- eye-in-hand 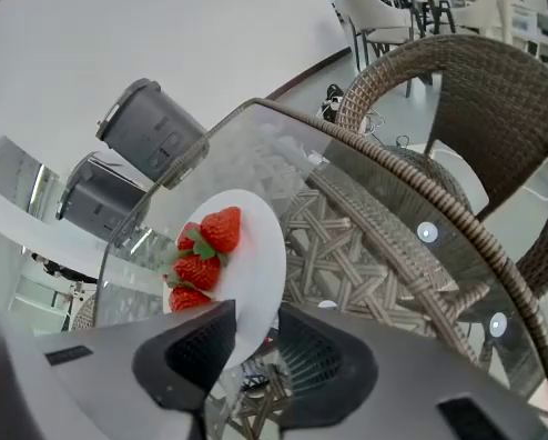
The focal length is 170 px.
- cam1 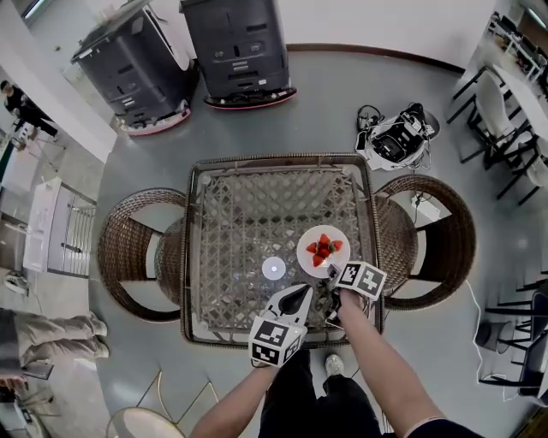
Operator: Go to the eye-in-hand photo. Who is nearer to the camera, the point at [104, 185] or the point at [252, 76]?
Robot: the point at [104, 185]
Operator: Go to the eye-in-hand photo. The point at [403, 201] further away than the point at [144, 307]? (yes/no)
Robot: no
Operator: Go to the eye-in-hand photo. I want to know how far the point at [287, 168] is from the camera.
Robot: 18.8 cm
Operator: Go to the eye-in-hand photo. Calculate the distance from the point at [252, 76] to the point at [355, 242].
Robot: 214.4 cm
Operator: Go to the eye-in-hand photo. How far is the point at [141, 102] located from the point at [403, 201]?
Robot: 130.4 cm
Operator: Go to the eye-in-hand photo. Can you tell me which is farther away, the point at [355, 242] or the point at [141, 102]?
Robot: the point at [141, 102]
